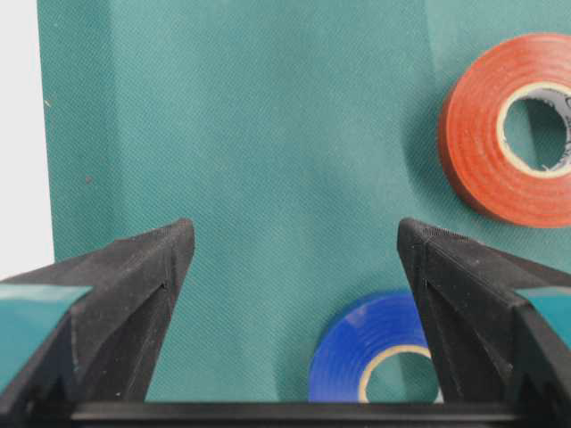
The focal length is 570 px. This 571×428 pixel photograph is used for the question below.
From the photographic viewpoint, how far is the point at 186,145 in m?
0.234

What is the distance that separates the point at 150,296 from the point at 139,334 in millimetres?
11

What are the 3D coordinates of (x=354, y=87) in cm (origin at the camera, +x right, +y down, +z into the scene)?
(3.2, -5.0, 23.2)

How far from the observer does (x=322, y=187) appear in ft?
0.759

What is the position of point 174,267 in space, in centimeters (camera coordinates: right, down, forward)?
(-2.7, 1.5, 15.0)

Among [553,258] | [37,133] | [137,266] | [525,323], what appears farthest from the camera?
[553,258]

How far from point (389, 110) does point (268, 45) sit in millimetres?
56

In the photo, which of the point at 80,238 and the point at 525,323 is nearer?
the point at 525,323

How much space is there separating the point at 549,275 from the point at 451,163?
4.42 inches

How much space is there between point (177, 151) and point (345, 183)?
0.230 ft

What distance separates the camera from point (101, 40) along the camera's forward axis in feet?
0.778

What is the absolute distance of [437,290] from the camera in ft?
0.425

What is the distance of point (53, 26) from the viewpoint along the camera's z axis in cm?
23.8

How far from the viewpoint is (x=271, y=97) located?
9.20 inches

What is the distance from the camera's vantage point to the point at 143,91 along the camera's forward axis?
0.773 feet

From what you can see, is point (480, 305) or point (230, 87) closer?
point (480, 305)

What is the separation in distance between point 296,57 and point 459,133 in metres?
0.072

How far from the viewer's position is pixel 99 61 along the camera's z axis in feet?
0.777

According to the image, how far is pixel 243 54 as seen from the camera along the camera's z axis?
235 mm

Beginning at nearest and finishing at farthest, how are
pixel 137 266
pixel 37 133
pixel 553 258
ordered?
pixel 137 266 < pixel 37 133 < pixel 553 258

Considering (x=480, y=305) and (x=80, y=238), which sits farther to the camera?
(x=80, y=238)

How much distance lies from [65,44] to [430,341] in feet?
0.623

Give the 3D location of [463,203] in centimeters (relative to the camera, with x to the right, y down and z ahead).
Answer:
(7.6, -0.2, 22.9)
